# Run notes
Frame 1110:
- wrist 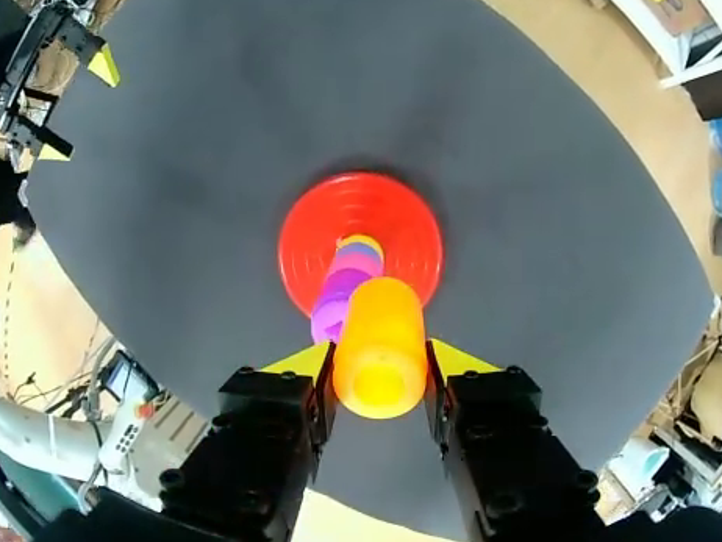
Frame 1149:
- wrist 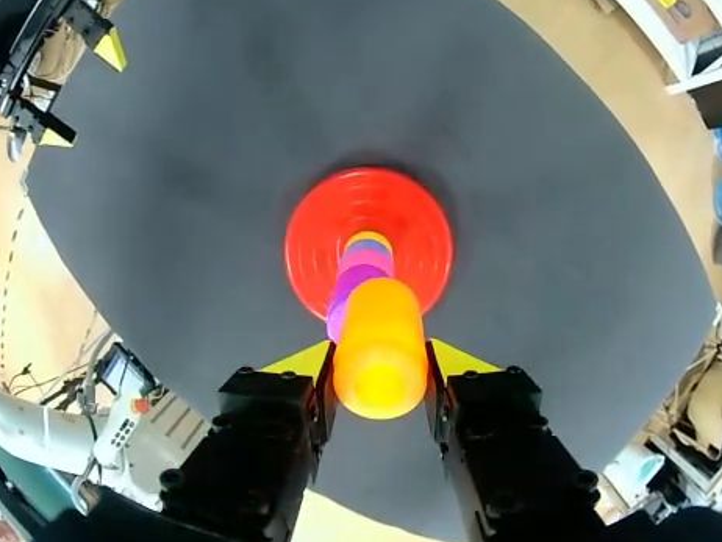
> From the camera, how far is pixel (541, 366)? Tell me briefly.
About 365 millimetres from the camera.
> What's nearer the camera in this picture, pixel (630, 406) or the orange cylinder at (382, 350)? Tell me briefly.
It's the orange cylinder at (382, 350).
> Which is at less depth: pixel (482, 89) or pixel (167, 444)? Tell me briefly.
Pixel (482, 89) is the nearer one.
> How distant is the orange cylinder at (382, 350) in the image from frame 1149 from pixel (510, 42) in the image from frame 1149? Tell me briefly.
Roughly 379 millimetres in a straight line.
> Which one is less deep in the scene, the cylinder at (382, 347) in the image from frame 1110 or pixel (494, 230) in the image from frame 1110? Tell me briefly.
The cylinder at (382, 347) in the image from frame 1110 is closest.
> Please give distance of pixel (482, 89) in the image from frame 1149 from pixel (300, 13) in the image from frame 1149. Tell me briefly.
About 229 millimetres, straight-line.
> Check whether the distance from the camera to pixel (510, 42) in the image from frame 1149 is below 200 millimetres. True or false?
false
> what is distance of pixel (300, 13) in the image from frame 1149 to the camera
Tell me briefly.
290 millimetres, roughly.
